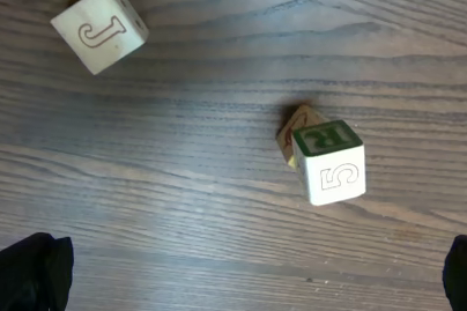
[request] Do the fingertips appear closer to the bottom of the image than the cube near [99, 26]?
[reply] Yes.
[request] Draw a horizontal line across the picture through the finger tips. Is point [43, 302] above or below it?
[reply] Point [43, 302] appears below the finger tips in the picture.
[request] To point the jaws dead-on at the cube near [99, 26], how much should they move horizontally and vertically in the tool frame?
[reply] You'd move 6cm left and 4cm up.
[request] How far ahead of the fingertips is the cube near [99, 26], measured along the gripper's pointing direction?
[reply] Still 10cm.
